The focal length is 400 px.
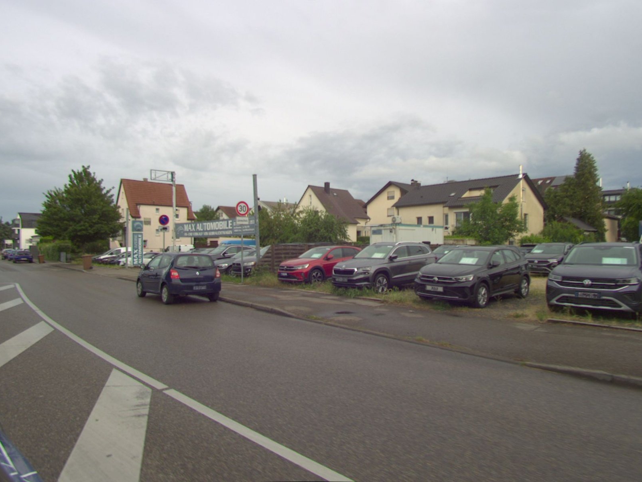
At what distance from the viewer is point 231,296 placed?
1239cm

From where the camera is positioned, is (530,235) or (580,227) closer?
(530,235)

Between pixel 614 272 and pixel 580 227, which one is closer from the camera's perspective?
pixel 614 272

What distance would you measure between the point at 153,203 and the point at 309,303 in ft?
166

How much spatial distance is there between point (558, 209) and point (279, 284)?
166ft

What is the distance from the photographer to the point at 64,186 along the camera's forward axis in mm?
37699

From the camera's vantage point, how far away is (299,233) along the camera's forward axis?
157ft

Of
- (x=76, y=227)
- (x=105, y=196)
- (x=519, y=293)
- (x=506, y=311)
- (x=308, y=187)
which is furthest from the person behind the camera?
(x=308, y=187)

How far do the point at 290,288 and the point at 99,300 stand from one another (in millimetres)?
6013

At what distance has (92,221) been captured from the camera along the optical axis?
3677 centimetres

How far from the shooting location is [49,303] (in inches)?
447

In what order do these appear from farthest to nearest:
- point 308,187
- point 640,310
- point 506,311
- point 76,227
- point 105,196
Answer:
point 308,187 → point 105,196 → point 76,227 → point 506,311 → point 640,310

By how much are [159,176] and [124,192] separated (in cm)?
3572

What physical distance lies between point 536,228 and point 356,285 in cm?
4011

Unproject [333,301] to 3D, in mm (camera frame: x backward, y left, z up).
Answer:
(-11124, -340, -1634)

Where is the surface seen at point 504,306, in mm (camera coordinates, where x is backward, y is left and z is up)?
(-10002, -4542, -1572)

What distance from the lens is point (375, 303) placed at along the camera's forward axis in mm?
10872

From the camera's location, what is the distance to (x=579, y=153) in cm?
5360

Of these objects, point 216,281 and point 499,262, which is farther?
point 216,281

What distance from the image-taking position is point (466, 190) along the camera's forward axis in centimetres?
4375

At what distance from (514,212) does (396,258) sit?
22490mm

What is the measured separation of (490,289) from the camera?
33.9 feet

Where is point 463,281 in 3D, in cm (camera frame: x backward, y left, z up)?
(-990, -350, -97)
